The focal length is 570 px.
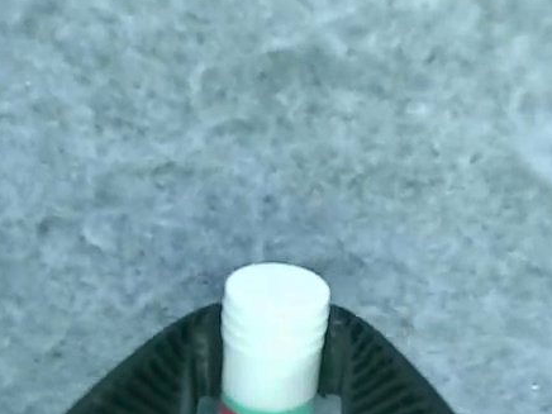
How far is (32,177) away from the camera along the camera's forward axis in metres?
0.114

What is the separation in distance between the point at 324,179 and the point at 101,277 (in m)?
0.052

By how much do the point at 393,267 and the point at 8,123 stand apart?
8.0 cm

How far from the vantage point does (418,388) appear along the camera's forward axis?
0.097 m

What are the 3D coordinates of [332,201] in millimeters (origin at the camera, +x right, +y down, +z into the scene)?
(11, -1, 112)

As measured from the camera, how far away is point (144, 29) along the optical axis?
0.103m

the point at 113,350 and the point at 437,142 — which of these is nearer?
the point at 437,142

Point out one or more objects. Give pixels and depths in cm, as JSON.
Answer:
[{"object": "glue stick", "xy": [271, 328], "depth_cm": 10.3}]

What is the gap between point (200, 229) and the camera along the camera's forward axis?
0.381ft

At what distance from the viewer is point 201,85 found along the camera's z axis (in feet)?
0.347

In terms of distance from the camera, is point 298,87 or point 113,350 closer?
point 298,87

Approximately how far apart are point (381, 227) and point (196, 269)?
39 mm

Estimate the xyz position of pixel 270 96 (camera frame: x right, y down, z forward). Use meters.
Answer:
(-0.001, -0.020, 0.106)

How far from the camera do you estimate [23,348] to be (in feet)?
0.422

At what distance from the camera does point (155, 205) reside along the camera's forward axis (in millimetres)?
115

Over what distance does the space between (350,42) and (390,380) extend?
0.060 metres

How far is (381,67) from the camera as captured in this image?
103mm
